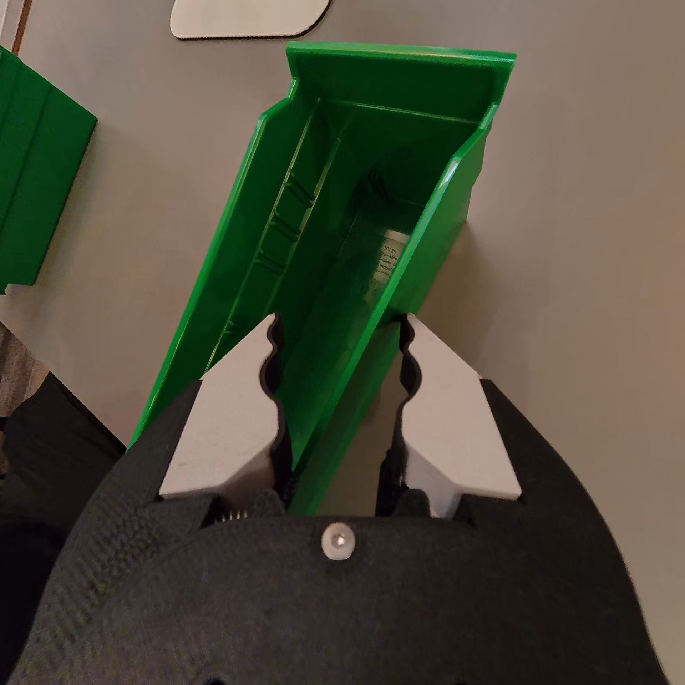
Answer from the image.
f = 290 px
- closer to camera (the spot at pixel (453, 363) vs the spot at pixel (9, 189)): spot at pixel (453, 363)
- depth of the spot at pixel (680, 87) (cm): 16
- the spot at pixel (659, 43) distance to camera (cm): 16
- distance camera to the spot at pixel (33, 487) (cm): 40
- the spot at pixel (315, 421)/the spot at pixel (210, 52) farther from lens: spot at pixel (210, 52)
